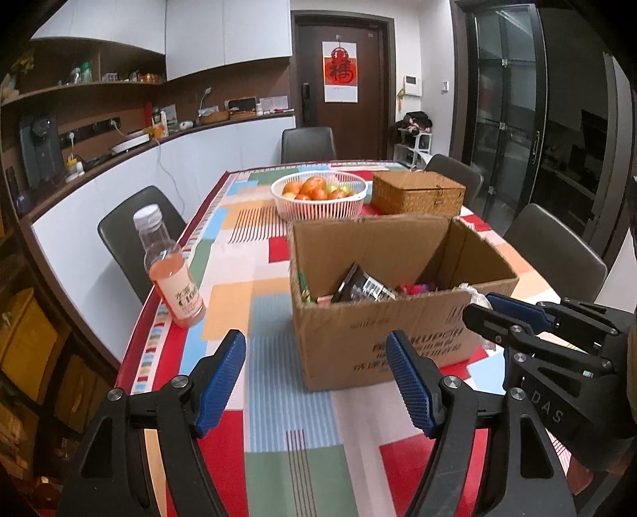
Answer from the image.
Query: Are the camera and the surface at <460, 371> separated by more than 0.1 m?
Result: Yes.
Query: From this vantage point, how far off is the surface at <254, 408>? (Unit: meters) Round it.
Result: 0.25 m.
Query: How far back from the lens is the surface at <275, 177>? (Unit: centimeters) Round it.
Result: 95 cm.
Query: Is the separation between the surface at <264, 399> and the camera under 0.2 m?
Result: No.
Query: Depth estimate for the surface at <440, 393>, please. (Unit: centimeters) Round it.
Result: 7 cm.
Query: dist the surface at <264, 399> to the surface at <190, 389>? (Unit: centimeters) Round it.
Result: 22 cm.
